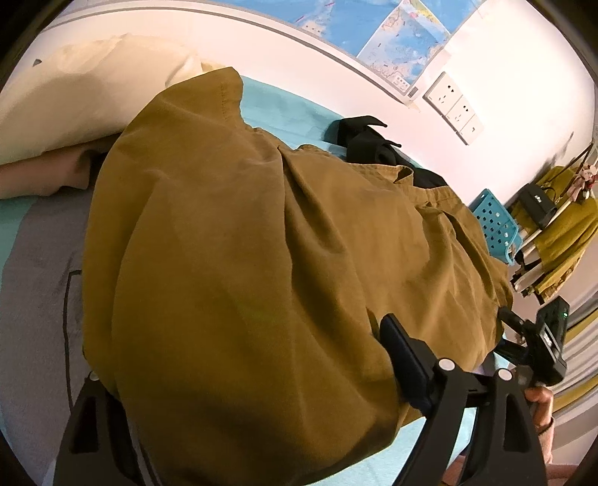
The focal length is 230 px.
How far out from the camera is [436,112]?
373mm

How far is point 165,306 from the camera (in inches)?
2.37

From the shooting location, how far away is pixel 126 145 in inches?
3.28

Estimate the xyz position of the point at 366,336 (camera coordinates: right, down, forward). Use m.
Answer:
(0.027, 0.032, 0.086)

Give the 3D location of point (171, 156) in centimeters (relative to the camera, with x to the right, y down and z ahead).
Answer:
(-6.3, -4.9, 9.3)

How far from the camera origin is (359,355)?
82 mm

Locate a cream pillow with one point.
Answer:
(86, 97)

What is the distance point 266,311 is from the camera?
71 mm

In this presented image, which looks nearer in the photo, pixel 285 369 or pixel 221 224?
pixel 285 369

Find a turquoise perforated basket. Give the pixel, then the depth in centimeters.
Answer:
(495, 226), 64.4 centimeters

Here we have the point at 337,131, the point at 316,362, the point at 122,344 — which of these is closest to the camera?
the point at 122,344

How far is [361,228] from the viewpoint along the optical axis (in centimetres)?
15.1

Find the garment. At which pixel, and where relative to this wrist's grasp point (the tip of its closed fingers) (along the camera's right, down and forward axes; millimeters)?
[261,239], offset (-14, -41, -45)

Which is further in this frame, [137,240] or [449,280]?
[449,280]

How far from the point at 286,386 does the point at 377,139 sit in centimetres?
34.5

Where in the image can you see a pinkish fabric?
(41,175)

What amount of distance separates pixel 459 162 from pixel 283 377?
72.7cm

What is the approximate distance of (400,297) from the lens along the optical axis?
143mm

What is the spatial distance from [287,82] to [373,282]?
13.44 inches

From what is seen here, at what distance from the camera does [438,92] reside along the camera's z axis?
32.7 cm

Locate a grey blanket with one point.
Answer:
(41,284)
